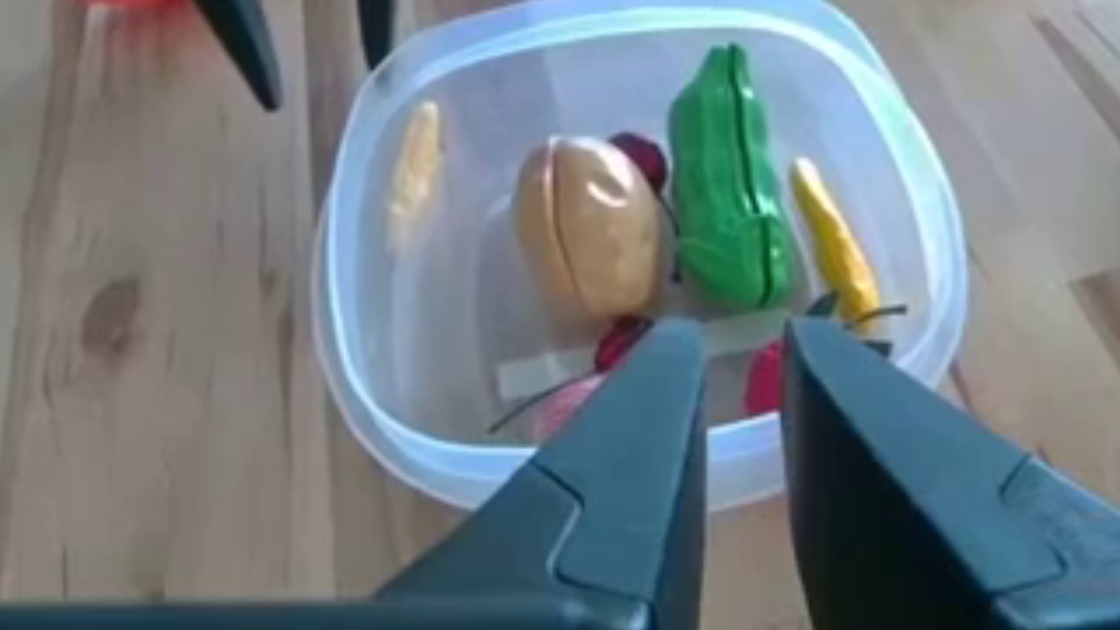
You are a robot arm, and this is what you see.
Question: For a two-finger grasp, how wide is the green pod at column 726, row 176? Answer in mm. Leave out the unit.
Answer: 35

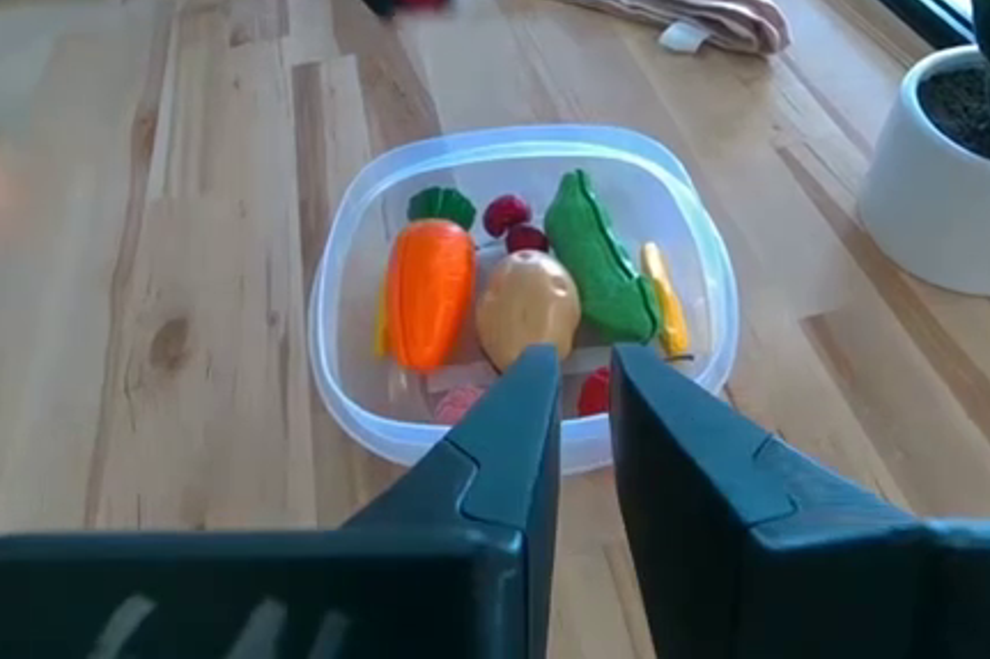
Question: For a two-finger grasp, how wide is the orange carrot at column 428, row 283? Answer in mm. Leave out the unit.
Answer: 42

